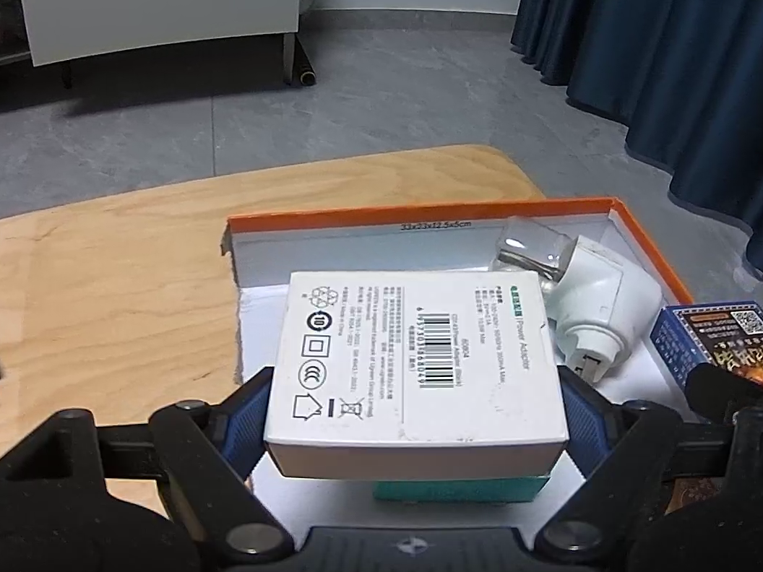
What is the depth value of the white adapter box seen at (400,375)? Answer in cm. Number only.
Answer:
13.6
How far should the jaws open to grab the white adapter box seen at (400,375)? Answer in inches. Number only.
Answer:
2.9
